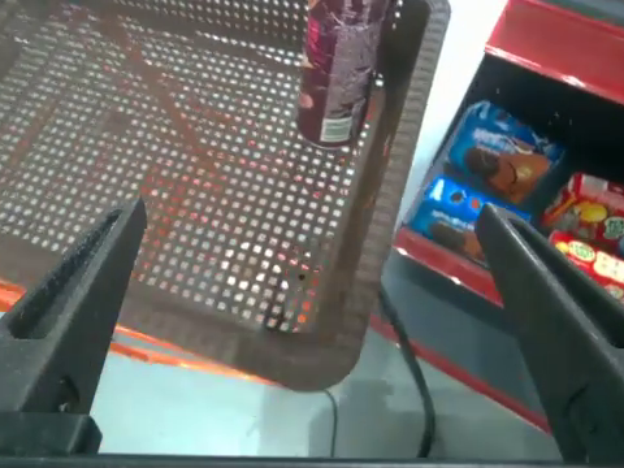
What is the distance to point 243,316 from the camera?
0.340 metres

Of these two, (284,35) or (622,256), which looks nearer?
(284,35)

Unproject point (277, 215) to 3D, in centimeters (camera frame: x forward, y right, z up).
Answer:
(37.4, -3.1, 1.6)

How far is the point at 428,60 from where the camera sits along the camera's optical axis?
0.346 m

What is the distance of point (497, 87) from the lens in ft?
2.107

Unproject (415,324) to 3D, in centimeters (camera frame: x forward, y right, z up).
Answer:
(100.4, 23.7, -21.0)

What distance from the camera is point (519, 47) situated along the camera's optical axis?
322mm

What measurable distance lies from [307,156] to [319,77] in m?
0.093

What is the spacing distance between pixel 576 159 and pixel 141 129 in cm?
60.6

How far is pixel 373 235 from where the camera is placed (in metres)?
0.285

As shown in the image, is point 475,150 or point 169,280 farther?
point 475,150

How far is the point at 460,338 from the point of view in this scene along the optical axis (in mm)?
996

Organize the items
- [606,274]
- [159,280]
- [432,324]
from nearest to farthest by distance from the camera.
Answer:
1. [159,280]
2. [606,274]
3. [432,324]

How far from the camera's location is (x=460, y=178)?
717 mm

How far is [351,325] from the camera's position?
0.263 m

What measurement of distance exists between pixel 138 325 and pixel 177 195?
0.151 m

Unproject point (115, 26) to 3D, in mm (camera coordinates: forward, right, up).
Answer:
(461, -222, 233)

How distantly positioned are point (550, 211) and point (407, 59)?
38.8 centimetres

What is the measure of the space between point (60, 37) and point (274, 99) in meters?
0.260

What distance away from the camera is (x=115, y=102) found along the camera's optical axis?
1.382 feet

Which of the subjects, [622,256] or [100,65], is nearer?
[100,65]

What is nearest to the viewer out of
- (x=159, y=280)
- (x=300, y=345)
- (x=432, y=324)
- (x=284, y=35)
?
(x=300, y=345)

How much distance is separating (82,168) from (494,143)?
555 mm
